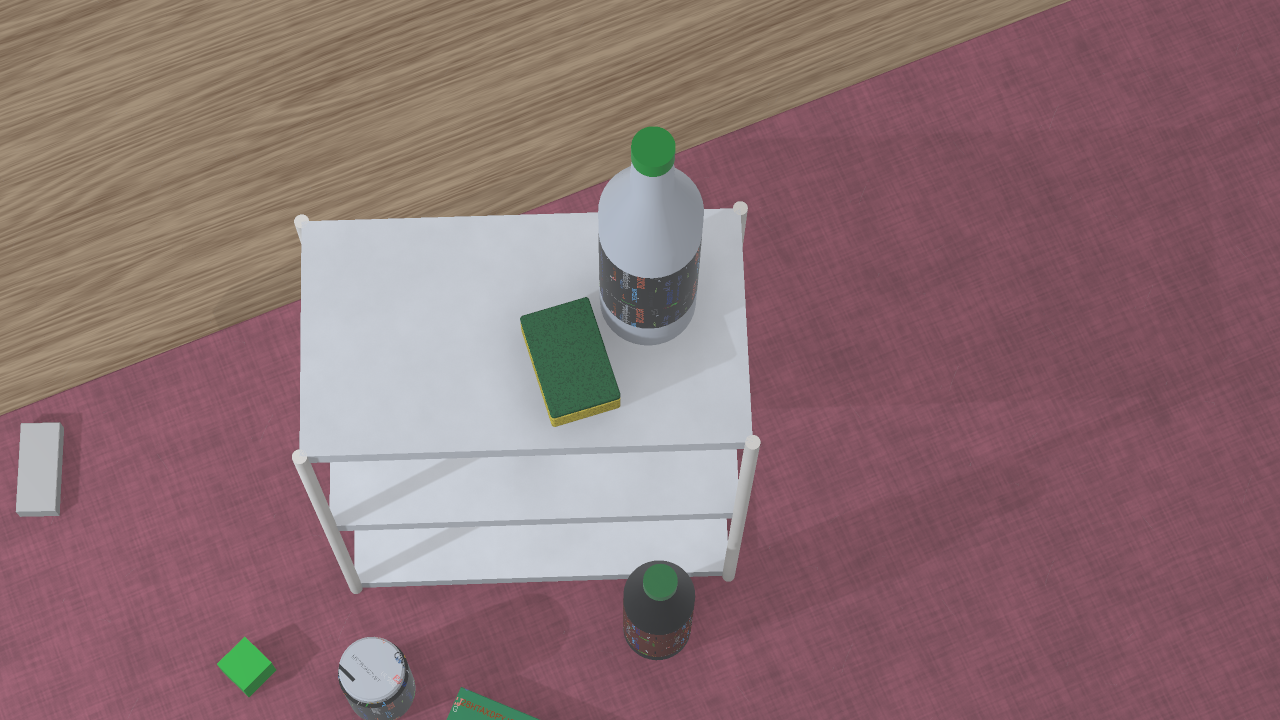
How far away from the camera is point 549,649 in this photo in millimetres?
2289

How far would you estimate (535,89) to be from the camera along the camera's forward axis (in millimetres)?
3325

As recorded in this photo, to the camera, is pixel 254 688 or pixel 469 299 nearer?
pixel 469 299

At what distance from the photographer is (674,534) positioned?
230.7 cm

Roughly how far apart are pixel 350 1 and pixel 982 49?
116.1 cm

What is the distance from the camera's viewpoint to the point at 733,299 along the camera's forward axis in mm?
1937

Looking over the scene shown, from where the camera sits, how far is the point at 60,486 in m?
2.332

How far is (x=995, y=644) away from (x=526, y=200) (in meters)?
1.191

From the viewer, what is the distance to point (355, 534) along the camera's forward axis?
2.305 meters

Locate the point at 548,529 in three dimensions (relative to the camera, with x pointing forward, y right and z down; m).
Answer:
(2.308, -0.086, 0.159)

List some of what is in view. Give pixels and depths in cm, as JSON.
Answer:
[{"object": "bottle", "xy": [649, 243], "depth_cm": 173.5}, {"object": "block", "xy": [40, 469], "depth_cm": 232.0}]

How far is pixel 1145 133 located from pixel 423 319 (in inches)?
34.81

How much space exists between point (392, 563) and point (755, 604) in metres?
0.342

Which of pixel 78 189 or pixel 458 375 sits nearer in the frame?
pixel 458 375

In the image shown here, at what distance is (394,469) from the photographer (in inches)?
82.97

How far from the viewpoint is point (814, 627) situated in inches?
90.49

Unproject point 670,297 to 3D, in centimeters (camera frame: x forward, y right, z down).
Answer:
(183.0, 2.3, -4.7)

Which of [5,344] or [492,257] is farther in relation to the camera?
[5,344]
